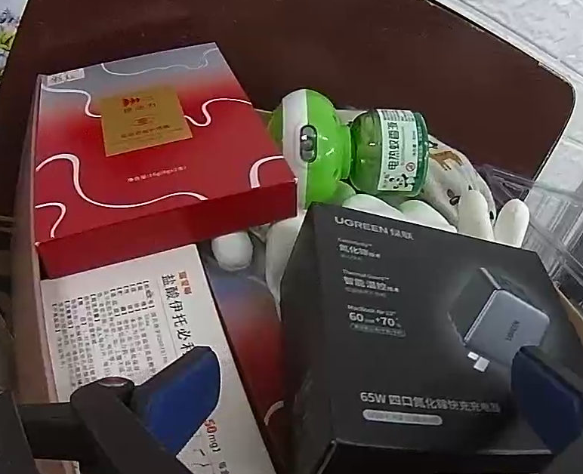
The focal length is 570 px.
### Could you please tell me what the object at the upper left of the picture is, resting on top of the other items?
A red and grey box

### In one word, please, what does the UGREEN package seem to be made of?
Cardboard

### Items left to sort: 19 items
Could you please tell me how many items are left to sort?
19 items

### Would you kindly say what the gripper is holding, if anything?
It doesn't appear to be holding anything

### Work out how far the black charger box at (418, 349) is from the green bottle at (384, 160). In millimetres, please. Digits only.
131

